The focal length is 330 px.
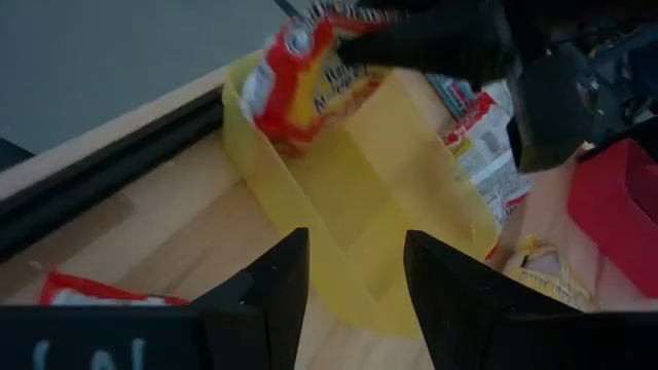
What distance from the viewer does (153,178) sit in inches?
8.18

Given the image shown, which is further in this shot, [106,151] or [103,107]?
[103,107]

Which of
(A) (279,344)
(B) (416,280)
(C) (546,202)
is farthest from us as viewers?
(C) (546,202)

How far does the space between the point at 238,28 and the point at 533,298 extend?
5.173 feet

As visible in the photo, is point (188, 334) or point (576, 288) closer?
point (188, 334)

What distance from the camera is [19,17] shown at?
3.330ft

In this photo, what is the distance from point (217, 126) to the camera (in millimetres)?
234

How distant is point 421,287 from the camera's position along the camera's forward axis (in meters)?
0.09

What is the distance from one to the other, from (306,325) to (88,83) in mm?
1185

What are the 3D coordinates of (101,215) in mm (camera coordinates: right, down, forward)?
(-130, 15, 187)

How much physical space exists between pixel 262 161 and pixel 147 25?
1.33m

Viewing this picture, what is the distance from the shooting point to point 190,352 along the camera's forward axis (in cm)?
3.5

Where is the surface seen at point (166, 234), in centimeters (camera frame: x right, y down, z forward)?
(-9.9, 2.8, 19.9)

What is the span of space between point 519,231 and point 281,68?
31.3cm

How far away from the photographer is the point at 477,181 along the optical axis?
11.46 inches

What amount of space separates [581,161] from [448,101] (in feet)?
0.80

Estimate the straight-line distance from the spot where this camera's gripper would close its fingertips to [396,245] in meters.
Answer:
0.17

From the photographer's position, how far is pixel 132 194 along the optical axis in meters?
0.20

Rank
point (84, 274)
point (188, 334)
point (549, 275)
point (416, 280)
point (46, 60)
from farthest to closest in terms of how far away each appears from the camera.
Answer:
point (46, 60) → point (549, 275) → point (84, 274) → point (416, 280) → point (188, 334)

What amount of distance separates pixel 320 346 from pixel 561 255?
0.24 m

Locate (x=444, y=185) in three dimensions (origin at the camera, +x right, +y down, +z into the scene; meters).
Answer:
(0.089, -0.002, 0.262)

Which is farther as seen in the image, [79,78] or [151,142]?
[79,78]

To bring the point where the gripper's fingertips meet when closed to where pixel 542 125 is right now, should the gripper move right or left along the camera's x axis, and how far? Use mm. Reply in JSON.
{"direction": "right", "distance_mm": 65}

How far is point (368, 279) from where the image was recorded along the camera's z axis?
9.85 inches

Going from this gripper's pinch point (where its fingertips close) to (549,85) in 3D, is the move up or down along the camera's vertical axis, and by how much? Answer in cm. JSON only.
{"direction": "up", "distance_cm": 5.6}

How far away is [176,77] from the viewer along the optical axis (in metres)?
1.19

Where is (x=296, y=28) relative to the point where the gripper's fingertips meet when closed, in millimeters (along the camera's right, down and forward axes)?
(-27, -96, 50)
